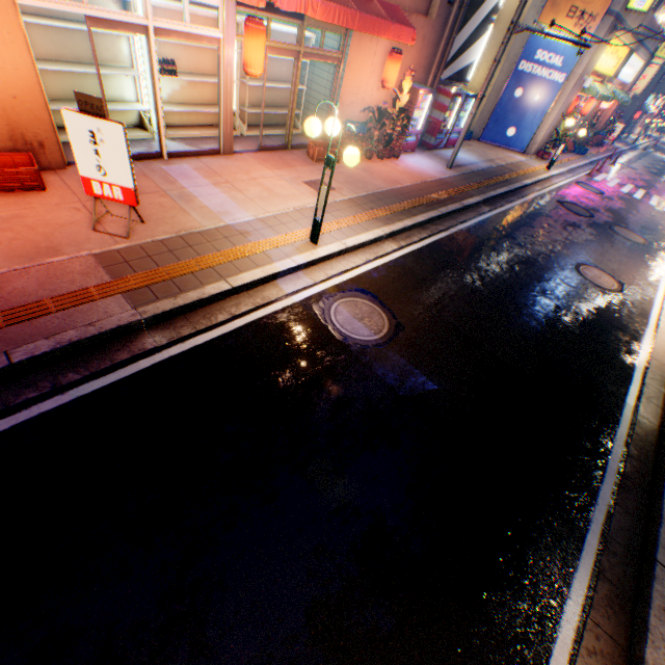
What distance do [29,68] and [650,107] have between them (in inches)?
2212

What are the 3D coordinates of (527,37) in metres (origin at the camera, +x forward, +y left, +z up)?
(14.77, -8.65, 13.08)

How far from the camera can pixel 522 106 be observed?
53.8 ft

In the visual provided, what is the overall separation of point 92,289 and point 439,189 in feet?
33.3

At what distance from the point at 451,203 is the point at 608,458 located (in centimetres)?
798

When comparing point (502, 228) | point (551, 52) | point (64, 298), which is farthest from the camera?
point (551, 52)

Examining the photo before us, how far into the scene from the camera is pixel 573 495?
4332 millimetres

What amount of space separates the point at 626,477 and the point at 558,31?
1889cm

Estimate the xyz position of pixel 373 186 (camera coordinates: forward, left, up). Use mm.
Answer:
(9773, -1206, 4291)

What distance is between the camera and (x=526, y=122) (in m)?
16.9

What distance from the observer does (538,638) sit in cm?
316

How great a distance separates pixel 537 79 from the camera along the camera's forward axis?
1564 cm

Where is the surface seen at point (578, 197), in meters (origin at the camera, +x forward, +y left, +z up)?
(15.17, -11.21, 6.14)

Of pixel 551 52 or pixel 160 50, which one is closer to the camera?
pixel 160 50

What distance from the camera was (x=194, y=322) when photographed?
4883 millimetres

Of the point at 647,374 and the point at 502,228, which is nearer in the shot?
the point at 647,374

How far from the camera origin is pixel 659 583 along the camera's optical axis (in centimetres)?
357

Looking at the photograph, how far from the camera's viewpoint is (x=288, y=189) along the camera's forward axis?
830 cm

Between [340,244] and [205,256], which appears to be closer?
[205,256]

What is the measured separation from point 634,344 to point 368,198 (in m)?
7.09

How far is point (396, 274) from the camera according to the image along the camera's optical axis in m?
7.08

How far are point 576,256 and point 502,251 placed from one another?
2.96 metres

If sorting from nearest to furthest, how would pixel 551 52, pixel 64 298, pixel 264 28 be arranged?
pixel 64 298, pixel 264 28, pixel 551 52
